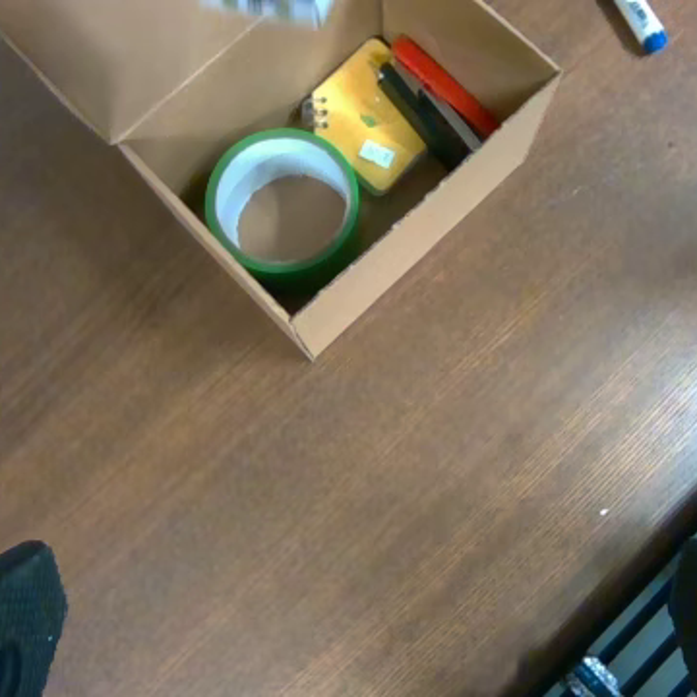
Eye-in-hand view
Looking at this frame, should the TCP go left to align with the marker at column 641, row 31? (yes/no)
Answer: No
How much higher or lower than the tool line is the tape roll, as seen by the wrist camera?
Answer: Up 1.1 cm
How far ahead along the tool axis is the tape roll from the TCP?
Answer: 32.7 cm
